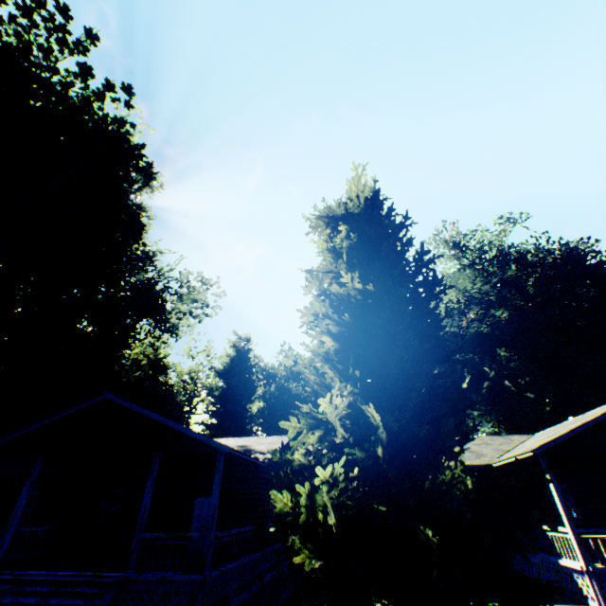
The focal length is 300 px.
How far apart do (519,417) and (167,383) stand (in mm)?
40604

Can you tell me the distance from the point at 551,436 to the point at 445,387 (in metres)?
9.63

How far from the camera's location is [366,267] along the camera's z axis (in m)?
9.62

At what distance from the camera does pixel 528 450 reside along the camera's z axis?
37.8ft

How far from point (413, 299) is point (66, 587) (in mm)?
13624

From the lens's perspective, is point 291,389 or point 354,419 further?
point 291,389

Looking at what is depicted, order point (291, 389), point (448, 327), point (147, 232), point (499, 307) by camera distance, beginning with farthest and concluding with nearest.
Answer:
point (291, 389), point (147, 232), point (448, 327), point (499, 307)

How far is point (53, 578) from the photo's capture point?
31.0ft

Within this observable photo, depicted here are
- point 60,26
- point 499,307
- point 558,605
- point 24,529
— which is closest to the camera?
point 558,605

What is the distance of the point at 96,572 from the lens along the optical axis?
33.3 feet

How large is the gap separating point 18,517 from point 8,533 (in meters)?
0.47

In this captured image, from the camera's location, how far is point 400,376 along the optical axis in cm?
769

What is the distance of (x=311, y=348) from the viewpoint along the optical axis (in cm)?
825

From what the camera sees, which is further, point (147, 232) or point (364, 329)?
point (147, 232)

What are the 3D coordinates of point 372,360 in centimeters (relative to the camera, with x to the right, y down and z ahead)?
(171, 141, 745)

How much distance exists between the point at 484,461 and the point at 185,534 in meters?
14.1

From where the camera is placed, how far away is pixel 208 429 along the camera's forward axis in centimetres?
3900

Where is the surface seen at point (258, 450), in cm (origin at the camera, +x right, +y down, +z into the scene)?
(-245, 803, 1652)

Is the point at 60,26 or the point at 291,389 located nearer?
the point at 60,26

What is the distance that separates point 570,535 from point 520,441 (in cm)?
953

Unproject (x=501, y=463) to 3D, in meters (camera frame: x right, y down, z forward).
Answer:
(9.21, 7.45, 14.07)

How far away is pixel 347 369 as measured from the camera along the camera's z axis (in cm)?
765

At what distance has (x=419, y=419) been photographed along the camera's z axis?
6930mm
